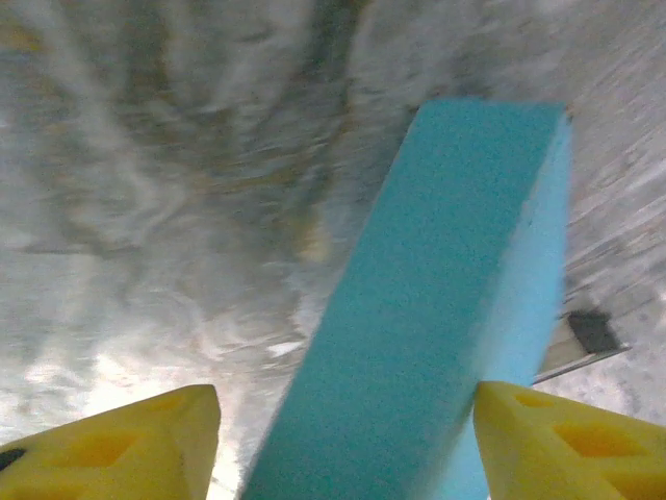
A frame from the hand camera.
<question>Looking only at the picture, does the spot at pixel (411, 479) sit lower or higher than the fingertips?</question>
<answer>lower</answer>
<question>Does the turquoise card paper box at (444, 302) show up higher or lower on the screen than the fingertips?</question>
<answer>higher</answer>
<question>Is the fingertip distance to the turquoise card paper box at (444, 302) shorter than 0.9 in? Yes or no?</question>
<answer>no</answer>
